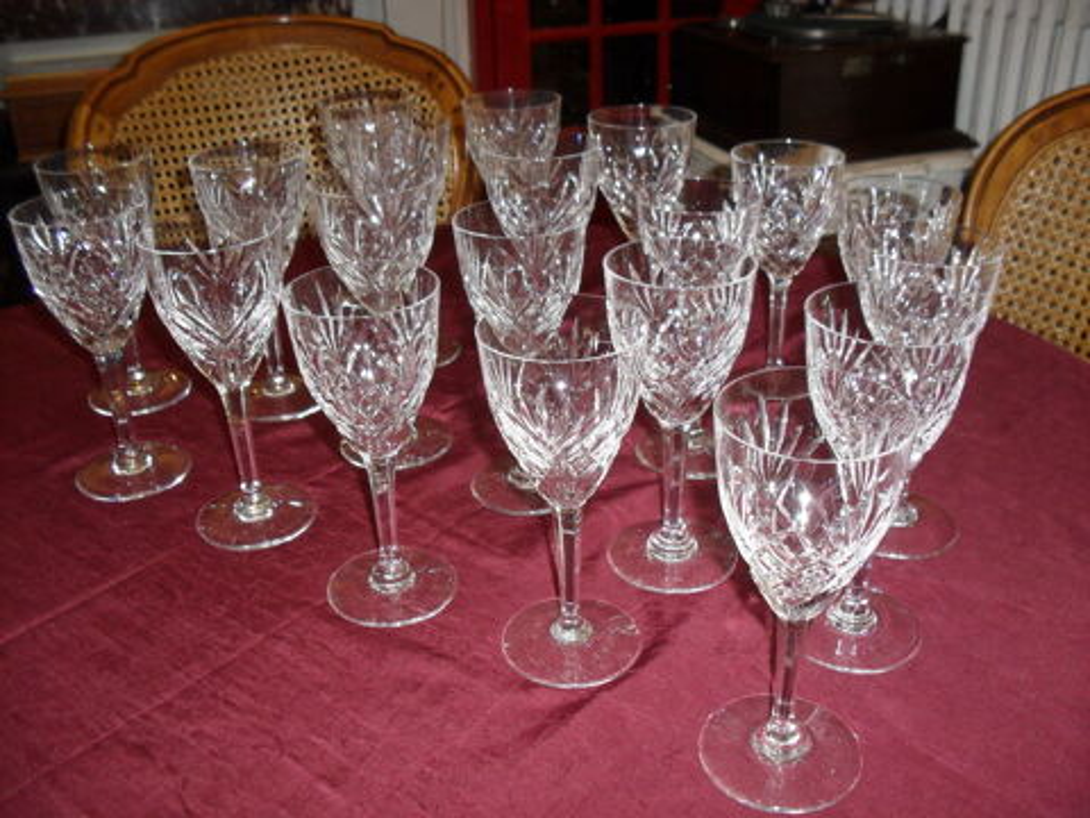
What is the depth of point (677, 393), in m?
0.557
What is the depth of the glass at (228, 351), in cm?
64.5
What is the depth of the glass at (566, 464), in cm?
52.9
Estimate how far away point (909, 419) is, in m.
0.501
